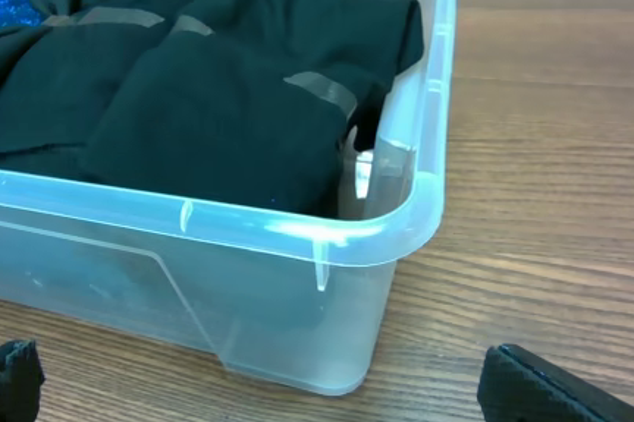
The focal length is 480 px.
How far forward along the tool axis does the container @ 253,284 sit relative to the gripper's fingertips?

Approx. 7 cm

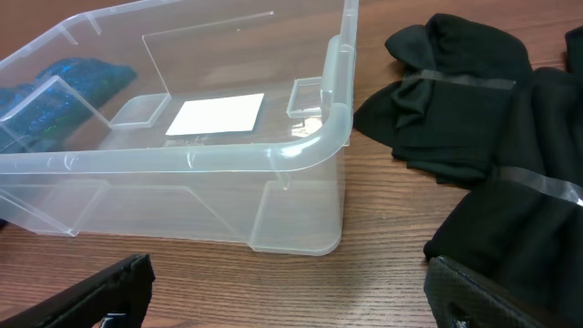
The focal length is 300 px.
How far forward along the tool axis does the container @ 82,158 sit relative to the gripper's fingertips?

Approx. 8 cm

